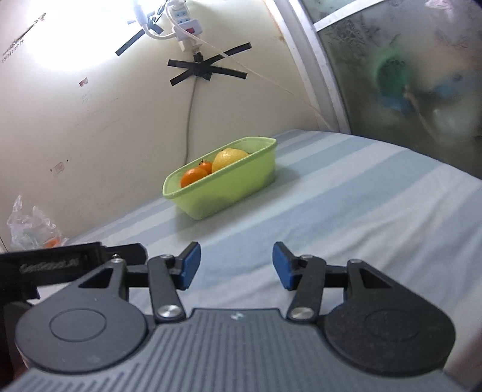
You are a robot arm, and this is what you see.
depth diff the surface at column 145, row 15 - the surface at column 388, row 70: 2.2 inches
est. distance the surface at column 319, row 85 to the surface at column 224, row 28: 12.2 inches
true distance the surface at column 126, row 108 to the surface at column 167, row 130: 5.0 inches
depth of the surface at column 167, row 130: 20.9 inches
